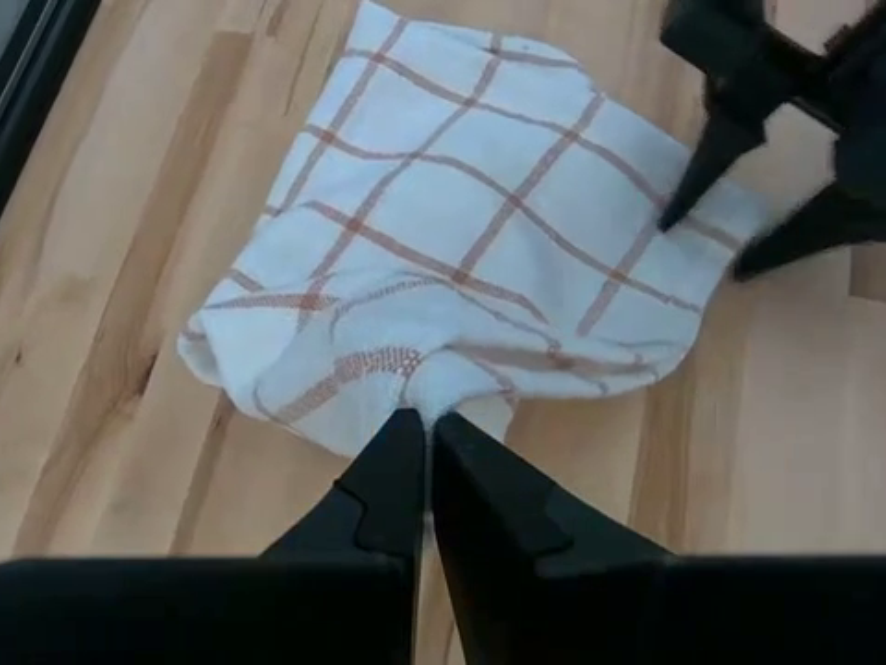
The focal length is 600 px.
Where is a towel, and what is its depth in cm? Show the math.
Pixel: (512, 241)
Edges: (283, 166), (663, 375)
Size in pixels = sqrt((663 - 283)**2 + (375 - 166)**2) = 434 px
True size ~ 23.2 cm
Depth = focal length * true size / size in pixels = 600 * 23.2 / 434 = 32.1 cm
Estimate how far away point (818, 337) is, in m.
0.298
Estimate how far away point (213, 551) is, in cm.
30.8
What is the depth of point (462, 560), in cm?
8.2
